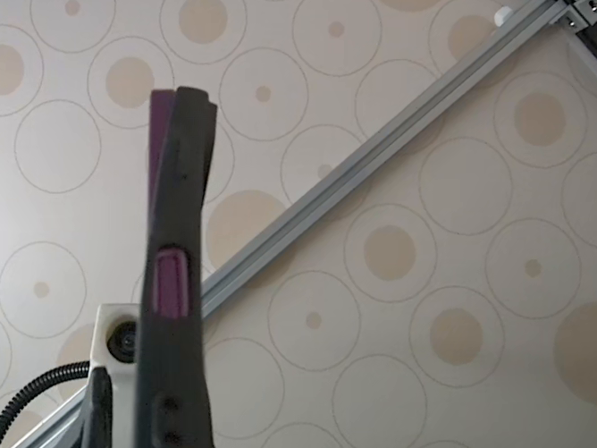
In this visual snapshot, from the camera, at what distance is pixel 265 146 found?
0.70 meters

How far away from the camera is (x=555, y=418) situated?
73.8 cm

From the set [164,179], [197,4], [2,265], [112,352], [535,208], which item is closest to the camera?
[164,179]

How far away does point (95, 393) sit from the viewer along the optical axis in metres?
0.18

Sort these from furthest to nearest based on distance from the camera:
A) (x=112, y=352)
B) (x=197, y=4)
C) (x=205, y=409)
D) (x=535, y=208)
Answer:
(x=535, y=208) → (x=197, y=4) → (x=112, y=352) → (x=205, y=409)

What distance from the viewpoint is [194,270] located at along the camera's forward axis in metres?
0.10

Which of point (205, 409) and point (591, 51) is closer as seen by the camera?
point (205, 409)

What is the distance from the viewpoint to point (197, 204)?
112mm

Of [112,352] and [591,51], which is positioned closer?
[112,352]

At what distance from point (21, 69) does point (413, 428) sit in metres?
0.59

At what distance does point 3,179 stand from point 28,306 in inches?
5.64

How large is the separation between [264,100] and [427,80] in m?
0.19

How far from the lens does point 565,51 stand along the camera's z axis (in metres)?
0.76

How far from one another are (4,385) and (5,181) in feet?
0.73

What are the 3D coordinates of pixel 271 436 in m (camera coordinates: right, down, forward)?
(-0.037, 0.221, 0.692)

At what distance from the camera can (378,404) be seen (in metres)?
0.71

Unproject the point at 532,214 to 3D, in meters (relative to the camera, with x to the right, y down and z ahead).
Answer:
(0.252, -0.013, 0.745)

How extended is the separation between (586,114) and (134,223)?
530mm

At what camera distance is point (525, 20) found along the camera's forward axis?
726 mm

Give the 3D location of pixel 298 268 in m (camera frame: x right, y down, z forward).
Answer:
(-0.007, 0.047, 0.703)

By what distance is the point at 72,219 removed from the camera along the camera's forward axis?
66.7 cm

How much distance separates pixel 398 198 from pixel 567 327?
225mm

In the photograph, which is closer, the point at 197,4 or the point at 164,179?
the point at 164,179
